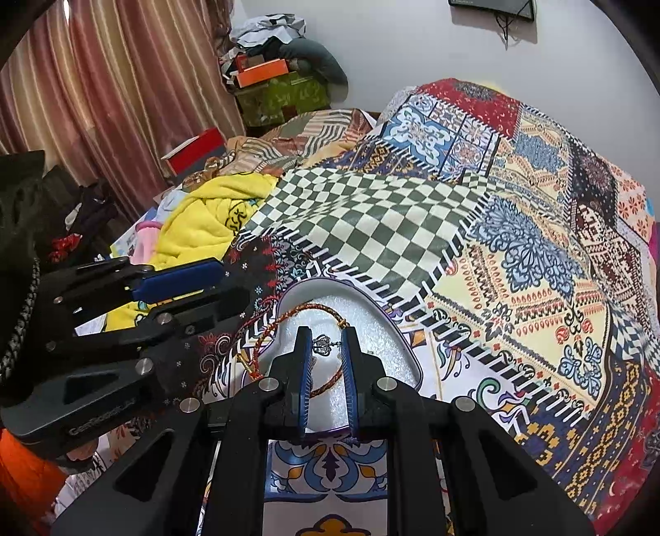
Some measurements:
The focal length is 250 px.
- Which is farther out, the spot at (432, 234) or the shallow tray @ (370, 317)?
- the spot at (432, 234)
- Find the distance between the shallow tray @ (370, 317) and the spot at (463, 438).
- 10.5 centimetres
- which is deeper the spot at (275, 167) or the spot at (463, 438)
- the spot at (275, 167)
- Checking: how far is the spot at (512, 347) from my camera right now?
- 12.9 centimetres
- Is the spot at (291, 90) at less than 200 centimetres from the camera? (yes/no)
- yes
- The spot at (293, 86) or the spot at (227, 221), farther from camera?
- the spot at (293, 86)
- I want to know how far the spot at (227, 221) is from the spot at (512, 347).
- 40.5 centimetres
